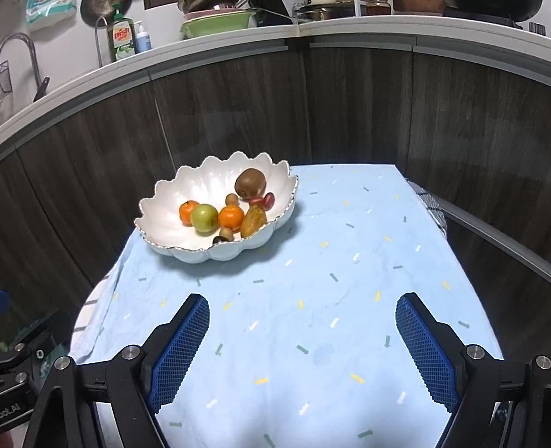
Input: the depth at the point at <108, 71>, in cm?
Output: ~45.1 cm
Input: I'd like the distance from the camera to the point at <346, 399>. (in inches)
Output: ~8.5 in
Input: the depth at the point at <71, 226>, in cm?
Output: ~58.0 cm
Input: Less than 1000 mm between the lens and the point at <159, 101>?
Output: Yes
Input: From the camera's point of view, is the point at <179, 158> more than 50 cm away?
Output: Yes
